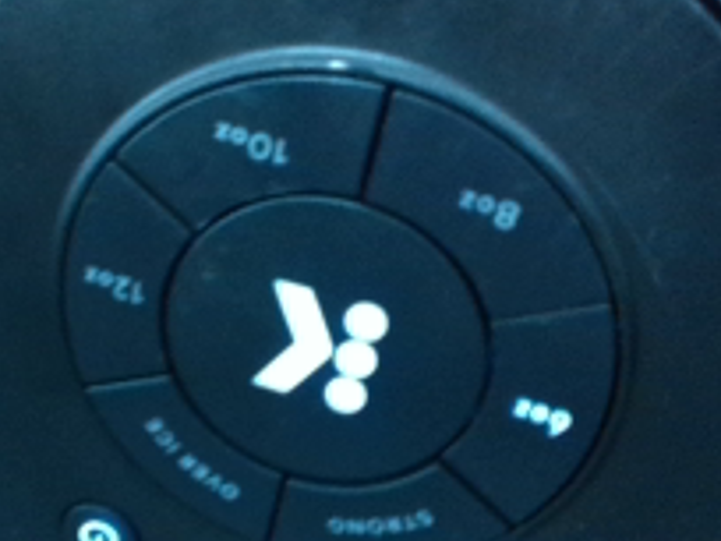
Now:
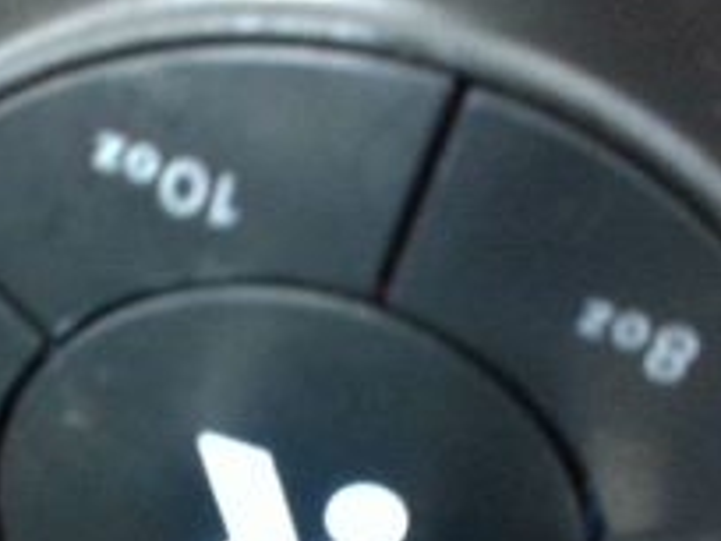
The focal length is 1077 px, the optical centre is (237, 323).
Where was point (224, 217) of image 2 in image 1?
[281, 160]
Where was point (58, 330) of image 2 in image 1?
[198, 227]
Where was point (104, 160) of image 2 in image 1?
[220, 135]
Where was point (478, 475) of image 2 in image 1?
[421, 291]
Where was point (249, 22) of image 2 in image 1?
[287, 64]
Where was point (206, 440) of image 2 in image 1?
[278, 283]
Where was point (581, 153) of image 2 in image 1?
[449, 117]
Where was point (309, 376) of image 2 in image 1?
[329, 243]
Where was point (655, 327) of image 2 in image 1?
[497, 201]
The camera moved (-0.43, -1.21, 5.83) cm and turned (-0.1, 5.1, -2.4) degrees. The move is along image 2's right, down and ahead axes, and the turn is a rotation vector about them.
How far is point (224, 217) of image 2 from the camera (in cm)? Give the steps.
Same point in image 1: (281, 160)
Lens distortion: small
Corrected for the turn = (281, 160) rotated by (0.1, -5.1, 2.4) degrees = (192, 158)
Disparity in y = 158 − 217 = -59 px
Pixels from centre = 158 − 323 = -165 px
Depth = (focal length × move down − pixels from centre × move ahead) ÷ disparity = (1077 × (-1.21) − (-165) × 5.83) ÷ (-59) = (-1303.17 − (-961.95)) ÷ (-59) = -341.22 ÷ (-59) = 5.8 cm
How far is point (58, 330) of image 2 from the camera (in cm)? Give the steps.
Same point in image 1: (198, 227)
Lens distortion: small
Corrected for the turn = (198, 227) rotated by (0.1, -5.1, 2.4) degrees = (106, 221)
Disparity in y = 221 − 330 = -109 px
Pixels from centre = 221 − 323 = -102 px
Depth = (focal length × move down − pixels from centre × move ahead) ÷ disparity = (1077 × (-1.21) − (-102) × 5.83) ÷ (-109) = (-1303.17 − (-594.66)) ÷ (-109) = -708.51 ÷ (-109) = 6.5 cm
